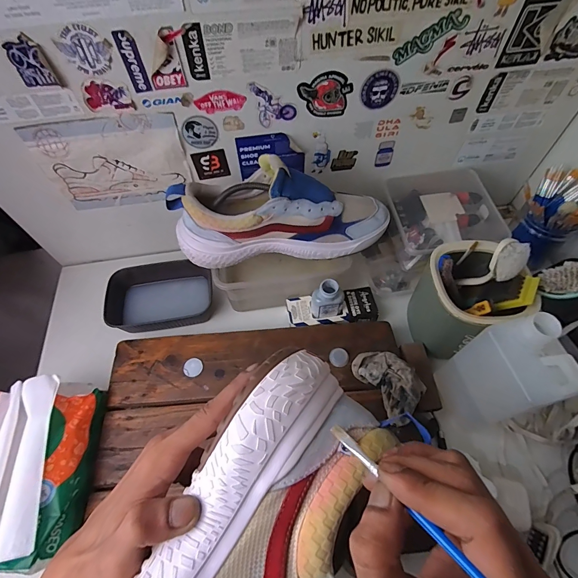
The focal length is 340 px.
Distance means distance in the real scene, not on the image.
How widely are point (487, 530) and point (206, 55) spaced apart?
471 mm

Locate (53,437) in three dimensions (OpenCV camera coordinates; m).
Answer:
(-0.275, 0.173, 0.397)

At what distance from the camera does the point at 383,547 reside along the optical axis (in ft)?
0.50

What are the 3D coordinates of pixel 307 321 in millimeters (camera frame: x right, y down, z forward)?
(29, 52, 536)

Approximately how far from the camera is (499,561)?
0.445 feet

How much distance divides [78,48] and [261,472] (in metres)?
0.45

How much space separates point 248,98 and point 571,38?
16.44 inches

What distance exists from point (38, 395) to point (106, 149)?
0.33 m

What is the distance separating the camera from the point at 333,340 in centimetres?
50.3

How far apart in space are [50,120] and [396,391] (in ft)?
1.84

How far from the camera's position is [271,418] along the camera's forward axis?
0.20 meters

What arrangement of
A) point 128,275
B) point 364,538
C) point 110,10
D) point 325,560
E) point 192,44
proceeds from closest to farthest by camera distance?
point 364,538 < point 325,560 < point 110,10 < point 192,44 < point 128,275

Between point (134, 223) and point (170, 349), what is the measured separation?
266 millimetres

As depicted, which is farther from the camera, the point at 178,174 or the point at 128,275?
the point at 128,275

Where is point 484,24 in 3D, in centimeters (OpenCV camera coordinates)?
(23.0, -31.2, 40.2)

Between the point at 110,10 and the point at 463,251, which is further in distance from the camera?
the point at 463,251

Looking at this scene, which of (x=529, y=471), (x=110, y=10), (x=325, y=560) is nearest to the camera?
(x=325, y=560)

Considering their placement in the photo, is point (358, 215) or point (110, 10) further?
point (358, 215)

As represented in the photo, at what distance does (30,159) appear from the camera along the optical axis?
0.46 metres

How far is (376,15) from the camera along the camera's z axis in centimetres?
37.9

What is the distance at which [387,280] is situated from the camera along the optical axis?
590mm

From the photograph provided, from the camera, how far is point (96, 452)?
44.2 cm

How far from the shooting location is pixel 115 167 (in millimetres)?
486
